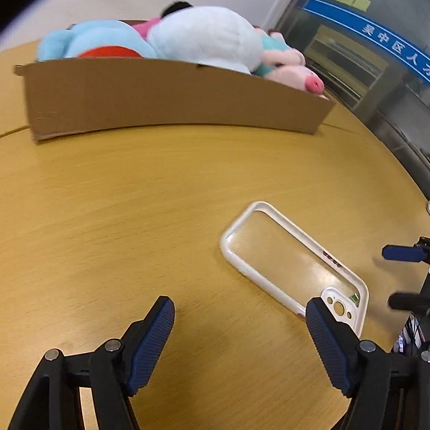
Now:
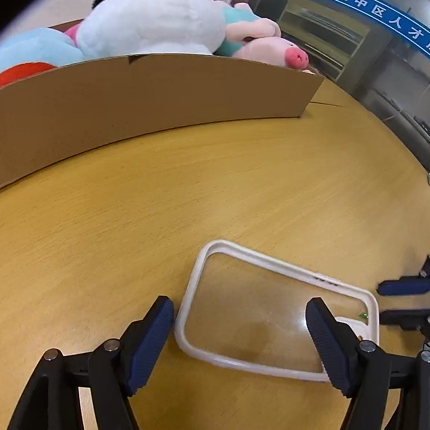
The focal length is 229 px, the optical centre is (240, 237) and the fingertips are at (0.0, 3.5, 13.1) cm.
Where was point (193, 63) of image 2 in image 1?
[239, 79]
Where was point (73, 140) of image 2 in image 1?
[139, 114]
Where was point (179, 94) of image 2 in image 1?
[225, 100]
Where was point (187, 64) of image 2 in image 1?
[235, 78]
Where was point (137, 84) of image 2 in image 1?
[198, 86]
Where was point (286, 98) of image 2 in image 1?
[303, 116]
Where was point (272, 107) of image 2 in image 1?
[292, 122]
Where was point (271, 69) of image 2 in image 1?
[294, 92]
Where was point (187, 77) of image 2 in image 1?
[234, 88]
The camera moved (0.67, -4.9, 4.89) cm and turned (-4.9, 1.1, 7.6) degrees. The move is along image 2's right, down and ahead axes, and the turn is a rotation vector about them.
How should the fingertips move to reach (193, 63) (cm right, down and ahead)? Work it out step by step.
Match in image 1: (239, 79)
Lens distortion: too large to triangulate
Depth ≈ 14.6 cm
Right of the camera ≈ -3.9 cm
Down from the camera ≈ -14.4 cm
From the fingertips = (right, down, depth) − fingertips = (-3.9, -14.4, 14.6) − (0.0, 3.5, 13.1) = (-3.9, -17.9, 1.5) cm
Between the fingers? no
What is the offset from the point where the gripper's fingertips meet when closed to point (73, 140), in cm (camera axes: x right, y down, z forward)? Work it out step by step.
Match in image 1: (139, 114)
Lens distortion: too large to triangulate
Depth ≈ 12.9 cm
Right of the camera ≈ -12.9 cm
Down from the camera ≈ -7.4 cm
From the fingertips = (right, down, depth) − fingertips = (-12.9, -7.4, 12.9) − (0.0, 3.5, 13.1) = (-12.9, -10.9, -0.2) cm
Between the fingers? no
